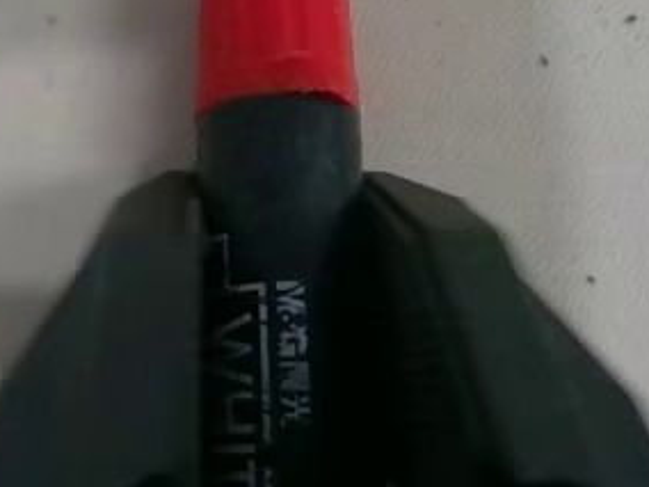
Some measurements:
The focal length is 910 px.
**Please tell me the depth of point (181, 316) as seen from the camera.**
7.2 cm

**Please tell me the depth of point (172, 51) as seen from the camera.**
11.3 cm

**Please tell me the depth of point (396, 72) as seen from the camera.**
11.5 cm

**Please tell me the depth of point (643, 14) as seen from the camera.**
11.9 cm

